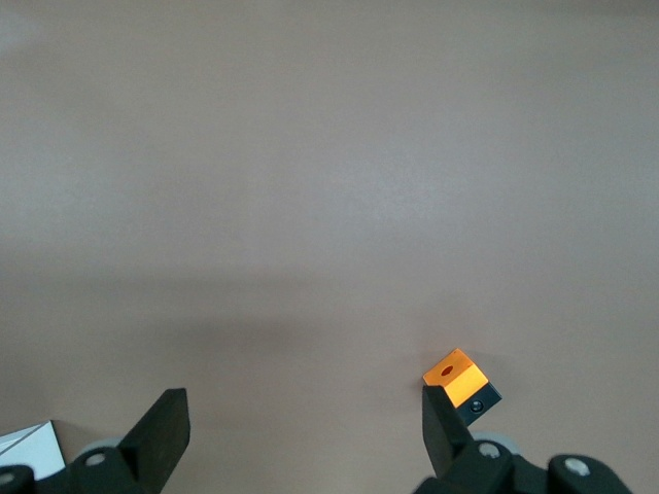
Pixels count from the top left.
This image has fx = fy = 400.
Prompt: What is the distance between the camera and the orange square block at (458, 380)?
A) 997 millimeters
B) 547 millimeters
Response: B

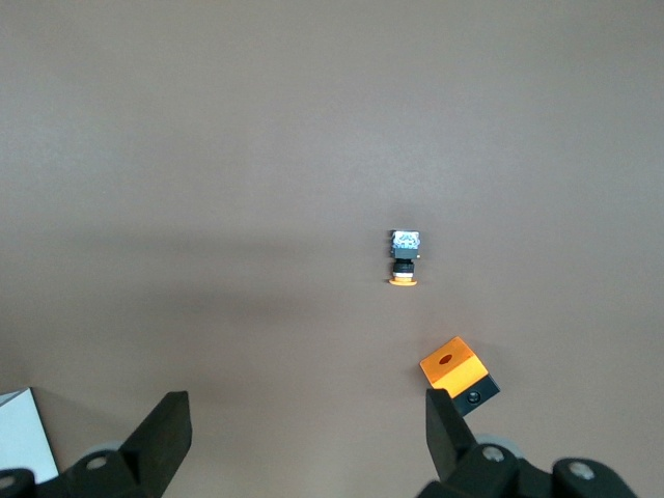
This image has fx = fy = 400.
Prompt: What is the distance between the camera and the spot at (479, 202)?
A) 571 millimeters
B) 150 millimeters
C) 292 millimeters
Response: A

